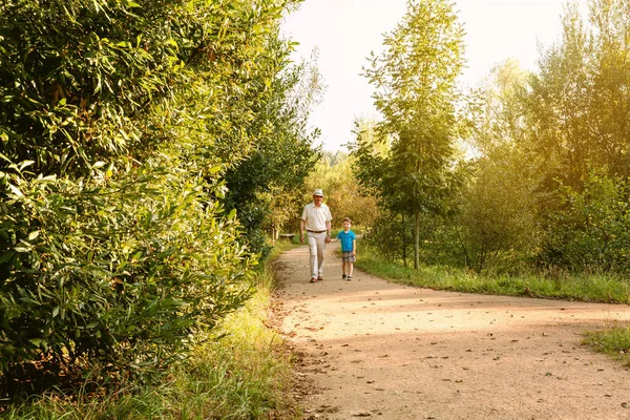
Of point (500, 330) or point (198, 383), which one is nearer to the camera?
point (198, 383)

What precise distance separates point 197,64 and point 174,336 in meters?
2.63

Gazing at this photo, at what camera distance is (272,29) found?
5.21 meters

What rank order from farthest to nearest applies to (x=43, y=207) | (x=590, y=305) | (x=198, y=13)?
(x=590, y=305), (x=198, y=13), (x=43, y=207)

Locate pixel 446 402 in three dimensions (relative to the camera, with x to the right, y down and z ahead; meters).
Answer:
(1.27, 1.86, 4.71)

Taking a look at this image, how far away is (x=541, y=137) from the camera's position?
24.5 metres

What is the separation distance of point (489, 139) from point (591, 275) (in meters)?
16.4

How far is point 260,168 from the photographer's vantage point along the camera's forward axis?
13.2m

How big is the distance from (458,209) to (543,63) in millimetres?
14029

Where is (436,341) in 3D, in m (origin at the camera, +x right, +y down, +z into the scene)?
(1.76, 1.91, 7.07)

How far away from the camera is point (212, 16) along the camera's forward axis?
174 inches

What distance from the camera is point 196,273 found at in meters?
4.31

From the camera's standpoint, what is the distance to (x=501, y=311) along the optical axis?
920cm

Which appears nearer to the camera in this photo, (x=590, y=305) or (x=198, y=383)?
(x=198, y=383)

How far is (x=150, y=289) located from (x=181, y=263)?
39cm

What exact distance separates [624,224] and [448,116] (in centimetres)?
582

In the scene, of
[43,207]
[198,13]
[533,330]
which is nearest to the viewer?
[43,207]

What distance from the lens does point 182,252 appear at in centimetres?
425

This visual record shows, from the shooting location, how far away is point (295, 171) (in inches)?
685

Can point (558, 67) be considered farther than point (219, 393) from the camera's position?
Yes

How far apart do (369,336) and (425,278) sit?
6.36 meters

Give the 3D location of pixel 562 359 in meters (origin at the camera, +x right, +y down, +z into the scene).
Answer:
(3.01, 1.82, 5.94)

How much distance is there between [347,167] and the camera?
51656mm
